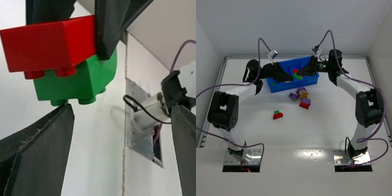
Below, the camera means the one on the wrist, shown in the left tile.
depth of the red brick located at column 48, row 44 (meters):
0.119
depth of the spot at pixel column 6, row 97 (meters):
0.443
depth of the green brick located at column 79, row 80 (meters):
0.135
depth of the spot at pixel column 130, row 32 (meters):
0.846
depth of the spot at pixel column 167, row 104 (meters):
0.588
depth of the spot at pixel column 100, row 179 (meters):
0.506
